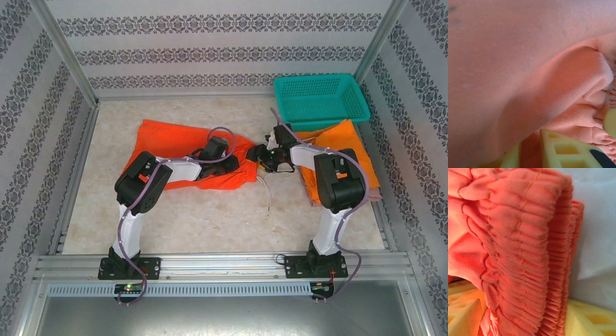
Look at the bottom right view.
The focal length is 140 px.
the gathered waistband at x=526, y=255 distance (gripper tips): 4.4 centimeters
